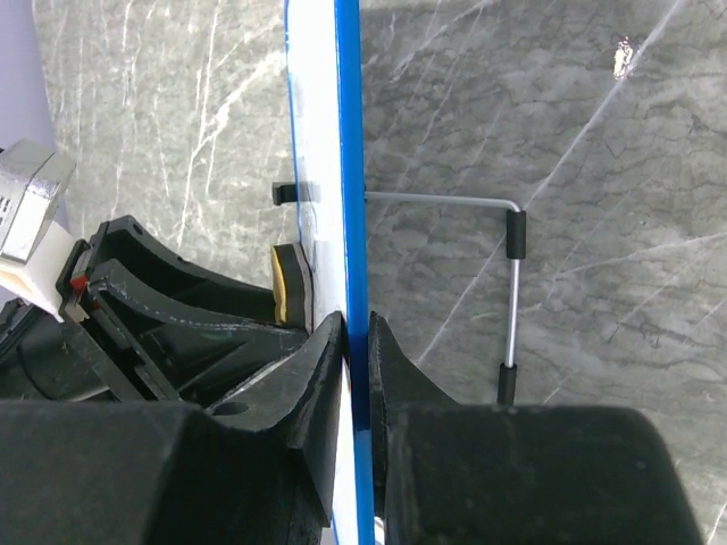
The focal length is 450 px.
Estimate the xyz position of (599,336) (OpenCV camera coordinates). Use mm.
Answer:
(120, 35, 235)

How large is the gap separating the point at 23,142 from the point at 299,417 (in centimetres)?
20.6

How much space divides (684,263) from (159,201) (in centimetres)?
46.9

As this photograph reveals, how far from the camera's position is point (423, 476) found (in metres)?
0.031

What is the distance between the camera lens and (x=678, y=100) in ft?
0.623

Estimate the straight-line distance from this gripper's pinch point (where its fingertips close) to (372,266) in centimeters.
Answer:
17.1

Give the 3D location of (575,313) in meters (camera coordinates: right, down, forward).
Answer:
(0.109, 0.024, 0.240)

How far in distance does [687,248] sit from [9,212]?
293 mm

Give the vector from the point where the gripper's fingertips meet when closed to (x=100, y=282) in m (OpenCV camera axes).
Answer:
(-0.121, -0.013, 0.056)

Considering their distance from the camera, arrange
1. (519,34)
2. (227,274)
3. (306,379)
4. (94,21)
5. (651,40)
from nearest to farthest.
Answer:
1. (306,379)
2. (651,40)
3. (519,34)
4. (227,274)
5. (94,21)

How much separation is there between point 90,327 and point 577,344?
9.88 inches

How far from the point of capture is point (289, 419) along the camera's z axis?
6.6 centimetres

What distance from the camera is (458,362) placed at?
294 millimetres

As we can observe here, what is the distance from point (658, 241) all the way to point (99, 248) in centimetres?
27.8

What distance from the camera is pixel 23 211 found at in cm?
18.2

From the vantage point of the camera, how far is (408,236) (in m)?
0.293

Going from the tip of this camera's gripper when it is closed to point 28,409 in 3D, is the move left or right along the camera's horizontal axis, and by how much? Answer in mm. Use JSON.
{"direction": "left", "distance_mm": 22}

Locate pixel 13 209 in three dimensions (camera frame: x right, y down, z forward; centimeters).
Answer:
(-14.7, -2.5, 18.0)

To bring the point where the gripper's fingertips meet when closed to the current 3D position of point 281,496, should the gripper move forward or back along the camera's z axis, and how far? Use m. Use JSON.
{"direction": "back", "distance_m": 0.091}

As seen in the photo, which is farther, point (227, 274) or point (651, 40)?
point (227, 274)

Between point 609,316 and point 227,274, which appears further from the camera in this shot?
point 227,274

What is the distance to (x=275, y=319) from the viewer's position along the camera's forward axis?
294 mm

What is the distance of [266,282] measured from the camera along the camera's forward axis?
399mm

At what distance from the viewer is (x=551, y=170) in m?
0.229

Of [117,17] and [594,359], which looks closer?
[594,359]

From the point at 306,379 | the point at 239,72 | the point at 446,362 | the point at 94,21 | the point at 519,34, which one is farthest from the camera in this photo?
the point at 94,21

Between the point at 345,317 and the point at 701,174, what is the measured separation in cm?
17.3
